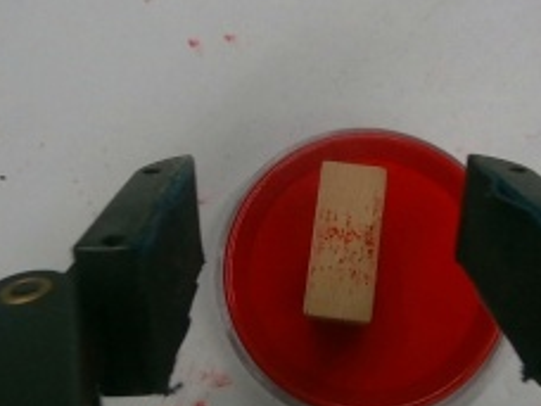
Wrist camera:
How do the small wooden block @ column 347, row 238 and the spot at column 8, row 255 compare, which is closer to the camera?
The small wooden block @ column 347, row 238.
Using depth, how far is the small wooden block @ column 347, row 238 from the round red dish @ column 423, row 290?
0.033 m.
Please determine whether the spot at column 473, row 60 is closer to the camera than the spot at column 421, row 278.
No.
